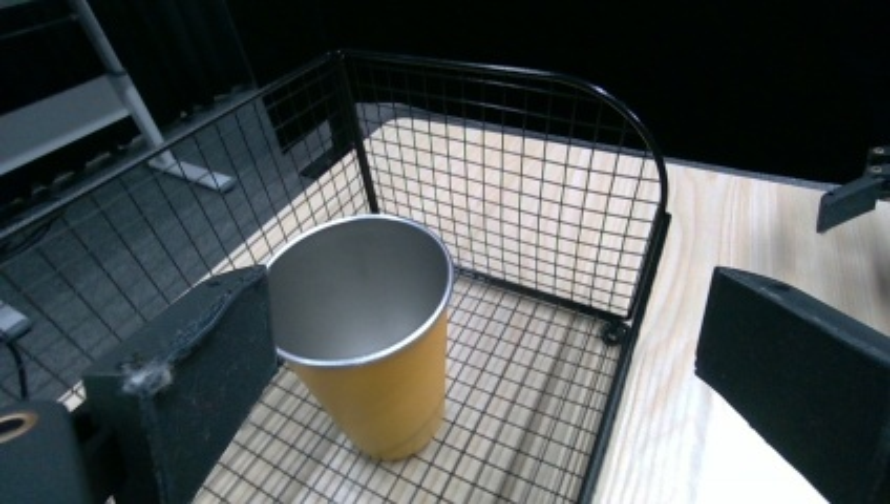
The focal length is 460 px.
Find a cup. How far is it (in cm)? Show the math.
Position in the image: (362, 274)
Opposite edges: (361, 217), (361, 450)
Span in pixels = 450 - 217 = 233 px
Physical span: about 11.8 cm
Distance = focal length * physical span / span in pixels = 460 * 11.8 / 233 = 23.3 cm
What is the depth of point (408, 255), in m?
0.228
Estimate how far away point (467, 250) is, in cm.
38.2
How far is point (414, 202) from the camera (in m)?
0.442
